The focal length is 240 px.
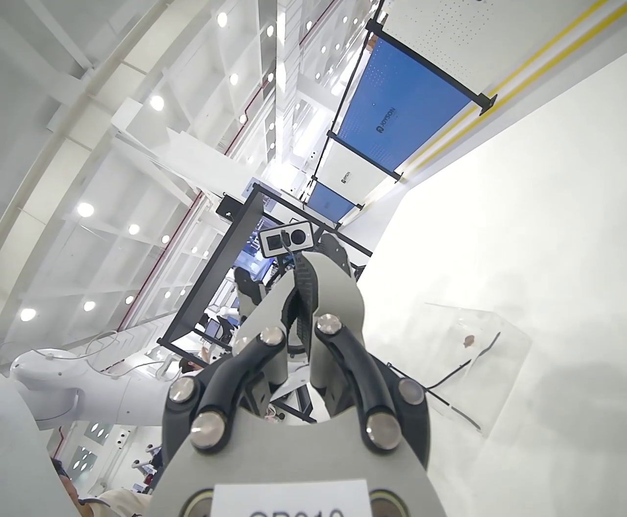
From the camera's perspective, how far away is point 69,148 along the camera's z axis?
1977 millimetres

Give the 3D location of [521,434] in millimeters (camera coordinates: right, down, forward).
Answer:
(152, 135, 154)

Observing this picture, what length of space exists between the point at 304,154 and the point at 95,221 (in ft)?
11.838

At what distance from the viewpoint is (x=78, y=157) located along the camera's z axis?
1985 mm

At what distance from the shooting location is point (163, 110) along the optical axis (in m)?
2.888

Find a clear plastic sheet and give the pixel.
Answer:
(504, 351)

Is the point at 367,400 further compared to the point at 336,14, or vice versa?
the point at 336,14

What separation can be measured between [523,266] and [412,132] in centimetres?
173.6

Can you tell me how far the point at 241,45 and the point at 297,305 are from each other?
498.8 cm

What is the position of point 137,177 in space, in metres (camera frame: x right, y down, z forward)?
(-2.313, -0.937, 3.101)

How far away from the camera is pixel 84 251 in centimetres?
282.8

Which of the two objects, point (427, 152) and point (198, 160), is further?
point (198, 160)

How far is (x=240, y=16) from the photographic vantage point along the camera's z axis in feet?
11.046

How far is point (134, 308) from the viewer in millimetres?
3925

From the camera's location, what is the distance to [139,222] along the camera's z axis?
3535 millimetres

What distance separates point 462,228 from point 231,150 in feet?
15.230

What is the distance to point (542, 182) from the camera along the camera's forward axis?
25.3cm

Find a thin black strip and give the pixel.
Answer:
[463,364]
